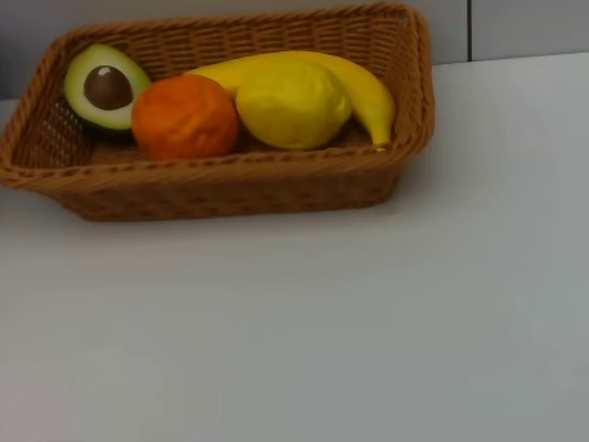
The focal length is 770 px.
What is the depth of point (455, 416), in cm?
43.2
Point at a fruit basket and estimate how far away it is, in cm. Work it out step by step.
Position in the image: (220, 184)
Edges: (3, 133), (434, 100)
Span in the image = √((434 − 3)² + (133 − 100)²) = 432 px
Real span ≈ 29.7 cm
Depth = focal length × real span ÷ span in the image = 770 × 29.7 ÷ 432 = 52.9 cm
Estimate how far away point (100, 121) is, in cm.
58.1
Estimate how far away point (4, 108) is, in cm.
68.2
